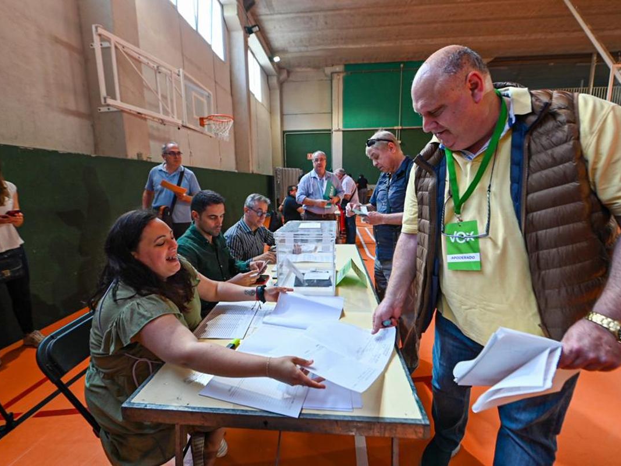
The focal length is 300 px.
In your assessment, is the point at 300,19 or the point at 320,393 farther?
the point at 300,19

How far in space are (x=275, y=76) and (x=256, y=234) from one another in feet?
32.6

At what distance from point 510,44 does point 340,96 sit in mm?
5384

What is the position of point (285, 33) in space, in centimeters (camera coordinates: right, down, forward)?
(-70, -560, 838)

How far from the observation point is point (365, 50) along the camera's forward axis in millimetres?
9461

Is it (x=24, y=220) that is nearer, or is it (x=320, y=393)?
(x=320, y=393)

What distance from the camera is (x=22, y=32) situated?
99.8 inches

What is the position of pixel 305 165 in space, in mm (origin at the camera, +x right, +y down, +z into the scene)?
(-179, -2688, 11812)

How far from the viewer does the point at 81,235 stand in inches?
113

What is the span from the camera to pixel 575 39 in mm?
8878

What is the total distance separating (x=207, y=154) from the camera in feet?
20.3

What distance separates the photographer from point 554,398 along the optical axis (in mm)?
838

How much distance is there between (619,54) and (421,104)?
14349mm

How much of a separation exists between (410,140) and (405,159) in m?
9.46

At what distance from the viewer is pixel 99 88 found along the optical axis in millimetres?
3180

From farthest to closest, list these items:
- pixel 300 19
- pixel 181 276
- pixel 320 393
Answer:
pixel 300 19
pixel 181 276
pixel 320 393

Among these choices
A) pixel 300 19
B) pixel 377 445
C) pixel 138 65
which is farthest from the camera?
pixel 300 19

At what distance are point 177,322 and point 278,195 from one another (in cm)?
979

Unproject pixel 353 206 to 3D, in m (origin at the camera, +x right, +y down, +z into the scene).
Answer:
(0.37, -0.23, 2.58)

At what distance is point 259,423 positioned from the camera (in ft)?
2.37

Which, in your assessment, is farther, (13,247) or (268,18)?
(268,18)

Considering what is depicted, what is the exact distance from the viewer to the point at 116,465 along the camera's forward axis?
981 millimetres

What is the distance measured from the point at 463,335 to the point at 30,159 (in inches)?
128
